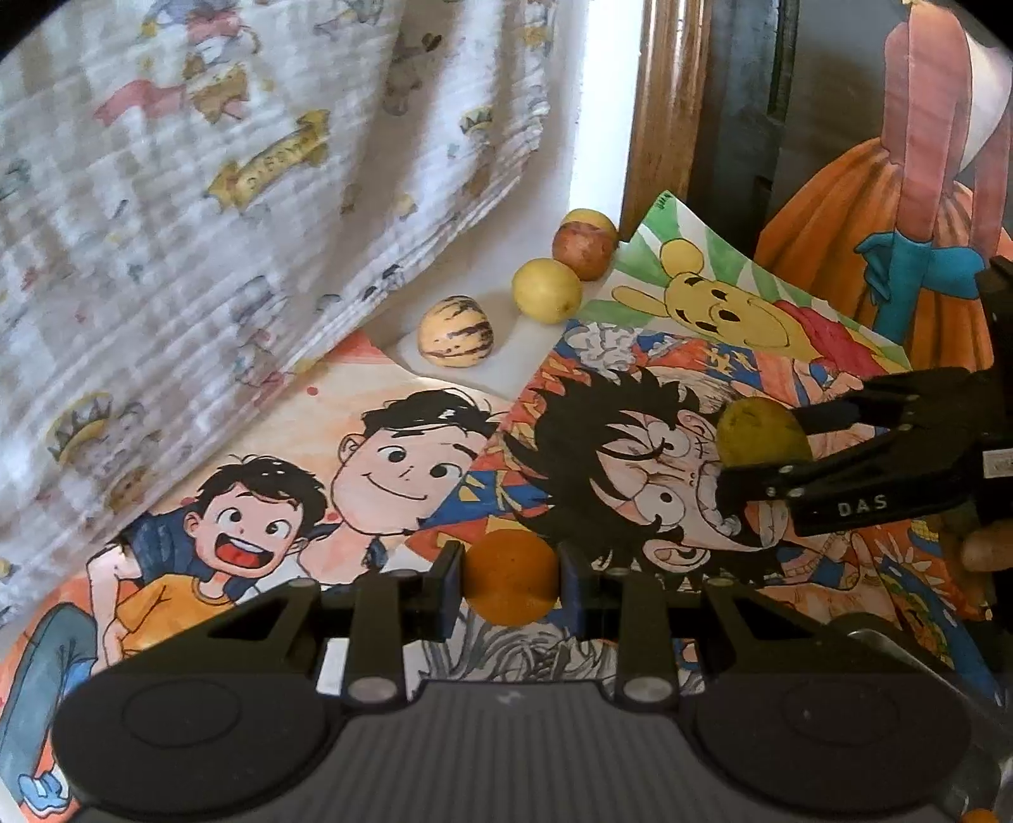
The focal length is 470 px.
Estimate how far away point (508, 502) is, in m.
0.245
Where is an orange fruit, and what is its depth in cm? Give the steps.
Pixel: (511, 570)
Opposite edges: (510, 528), (510, 626)
Apparent size = 626 - 528 = 98 px
Real size ≈ 3.1 cm
Depth = focal length × real size / apparent size = 470 × 3.1 / 98 = 14.9 cm
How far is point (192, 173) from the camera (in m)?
0.136
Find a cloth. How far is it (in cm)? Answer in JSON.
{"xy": [237, 175], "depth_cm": 15.6}
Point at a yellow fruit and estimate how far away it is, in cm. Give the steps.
Pixel: (546, 290)
Opposite edges: (515, 274), (578, 306)
Apparent size = √((578 - 515)² + (306 - 274)²) = 71 px
Real size ≈ 5.9 cm
Depth = focal length × real size / apparent size = 470 × 5.9 / 71 = 39.1 cm
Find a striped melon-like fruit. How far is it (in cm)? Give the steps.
Pixel: (455, 330)
Opposite edges: (423, 355), (485, 314)
Apparent size = √((485 - 423)² + (355 - 314)²) = 74 px
Real size ≈ 5.1 cm
Depth = focal length × real size / apparent size = 470 × 5.1 / 74 = 32.4 cm
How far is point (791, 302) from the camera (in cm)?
46.7
